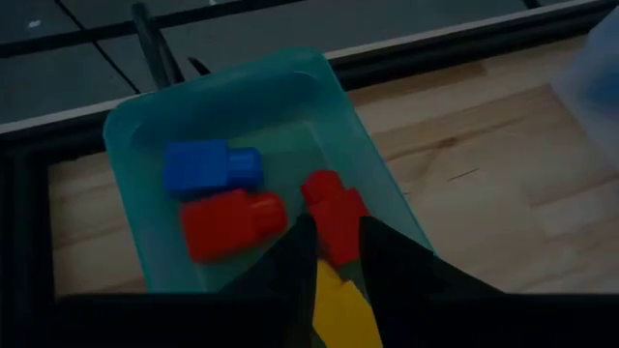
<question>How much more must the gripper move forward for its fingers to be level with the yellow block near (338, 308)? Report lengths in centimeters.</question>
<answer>3.5</answer>
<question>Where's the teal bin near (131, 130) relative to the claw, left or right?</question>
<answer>left</answer>
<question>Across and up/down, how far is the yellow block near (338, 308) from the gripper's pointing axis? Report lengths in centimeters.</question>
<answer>0.4 right / 6.6 down</answer>
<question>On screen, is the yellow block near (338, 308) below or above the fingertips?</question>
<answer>below</answer>
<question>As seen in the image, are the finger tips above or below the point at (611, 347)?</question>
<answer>above</answer>
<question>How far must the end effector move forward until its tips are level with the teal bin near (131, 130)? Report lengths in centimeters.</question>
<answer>7.5</answer>
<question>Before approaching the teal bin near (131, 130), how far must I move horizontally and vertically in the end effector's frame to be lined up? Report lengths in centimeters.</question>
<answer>11.1 left / 2.0 up</answer>
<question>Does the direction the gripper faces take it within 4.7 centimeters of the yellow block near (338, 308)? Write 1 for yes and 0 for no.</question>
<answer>0</answer>
